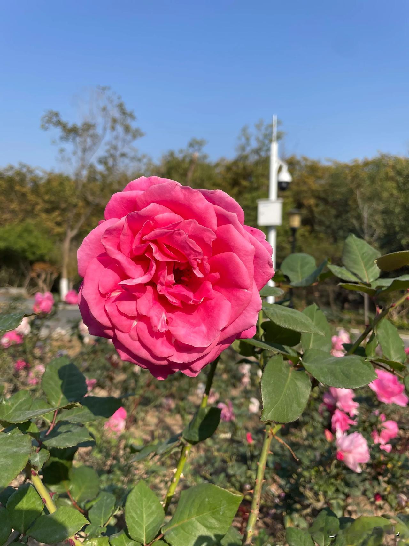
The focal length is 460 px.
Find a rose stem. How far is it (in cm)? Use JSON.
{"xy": [189, 445], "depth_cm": 31.0}
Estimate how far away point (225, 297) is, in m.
0.27
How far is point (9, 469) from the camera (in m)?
0.25
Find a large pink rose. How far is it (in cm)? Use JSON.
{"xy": [173, 274], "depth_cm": 27.6}
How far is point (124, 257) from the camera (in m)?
0.27
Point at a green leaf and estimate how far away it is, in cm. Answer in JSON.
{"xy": [338, 369], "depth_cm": 27.7}
